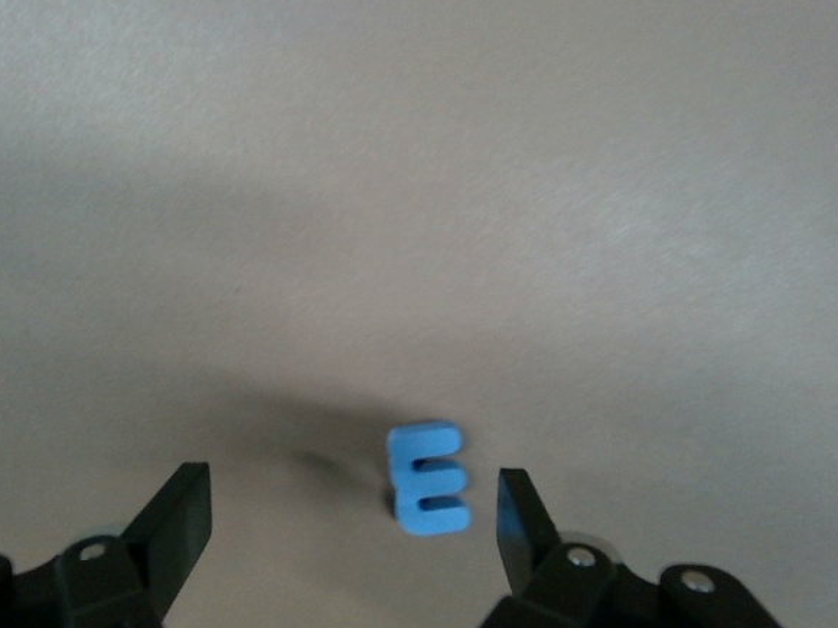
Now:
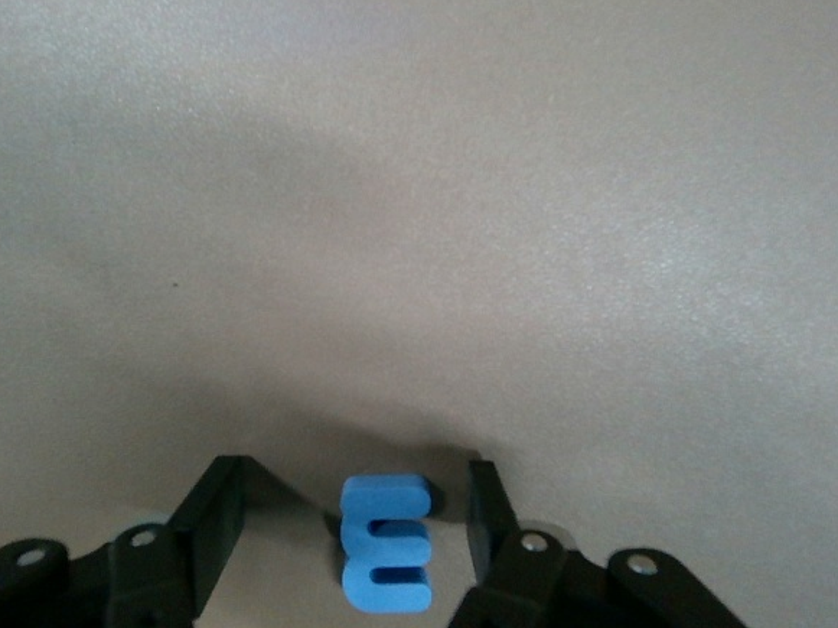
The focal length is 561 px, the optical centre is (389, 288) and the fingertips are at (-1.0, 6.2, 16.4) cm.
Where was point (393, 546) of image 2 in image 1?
[434, 479]
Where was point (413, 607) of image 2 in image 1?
[454, 527]
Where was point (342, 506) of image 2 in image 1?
[388, 450]
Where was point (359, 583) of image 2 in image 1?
[409, 512]
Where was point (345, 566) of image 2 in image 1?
[396, 498]
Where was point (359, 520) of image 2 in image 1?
[404, 461]
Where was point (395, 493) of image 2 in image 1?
[431, 436]
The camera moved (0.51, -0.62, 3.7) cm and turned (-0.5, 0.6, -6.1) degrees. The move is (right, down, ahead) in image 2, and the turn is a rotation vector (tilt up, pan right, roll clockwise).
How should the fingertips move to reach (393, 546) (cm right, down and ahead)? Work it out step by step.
In image 1: (434, 479)
Lens distortion: small
Without the rotation = (434, 479) rotated by (0.5, -0.6, 6.1) degrees = (408, 477)
Shift in y = 477 - 546 = -69 px
Pixels from centre = 477 - 288 = 189 px
Depth = (focal length * move down - pixels from centre * move ahead) / shift = (561 * (-0.62) - 189 * 3.7) / (-69) = (-347.82 - 699.3) / (-69) = -1047.12 / (-69) = 15.2 cm
Right of the camera = (x - centre x) * depth / focal length = (393 - 389) * 15.2 / 561 = 0.1 cm
Down from the camera = (y - centre y) * depth / focal length = (546 - 288) * 15.2 / 561 = 7.0 cm
From the fingertips = (right, down, depth) - fingertips = (0.1, 7.0, 15.2) - (-1.0, 6.2, 16.4) = (1.1, 0.8, -1.2) cm
Between the fingers? yes
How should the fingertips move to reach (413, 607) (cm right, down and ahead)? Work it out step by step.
In image 1: (454, 527)
Lens distortion: small
Without the rotation = (454, 527) rotated by (0.5, -0.6, 6.1) degrees = (422, 526)
Shift in y = 526 - 607 = -81 px
Pixels from centre = 526 - 288 = 238 px
Depth = (focal length * move down - pixels from centre * move ahead) / shift = (561 * (-0.62) - 238 * 3.7) / (-81) = (-347.82 - 880.6) / (-81) = -1228.42 / (-81) = 15.2 cm
Right of the camera = (x - centre x) * depth / focal length = (413 - 389) * 15.2 / 561 = 0.7 cm
Down from the camera = (y - centre y) * depth / focal length = (607 - 288) * 15.2 / 561 = 8.6 cm
From the fingertips = (right, down, depth) - fingertips = (0.7, 8.6, 15.2) - (-1.0, 6.2, 16.4) = (1.7, 2.4, -1.2) cm
Between the fingers? no
